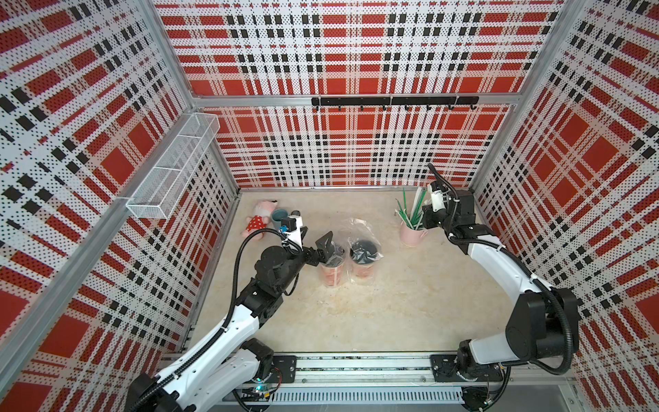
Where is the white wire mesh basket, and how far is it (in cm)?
(172, 166), 77.5 cm
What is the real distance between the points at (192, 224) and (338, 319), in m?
0.641
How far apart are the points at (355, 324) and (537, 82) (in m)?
1.017
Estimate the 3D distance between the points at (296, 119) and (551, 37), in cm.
86.8
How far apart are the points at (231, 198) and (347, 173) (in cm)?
59.3
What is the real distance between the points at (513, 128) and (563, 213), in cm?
39.2
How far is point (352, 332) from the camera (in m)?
0.817
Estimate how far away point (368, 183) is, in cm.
128.2
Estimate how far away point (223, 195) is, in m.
1.187
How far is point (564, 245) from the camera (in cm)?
76.2
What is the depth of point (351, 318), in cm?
84.7
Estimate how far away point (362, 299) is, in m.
0.896
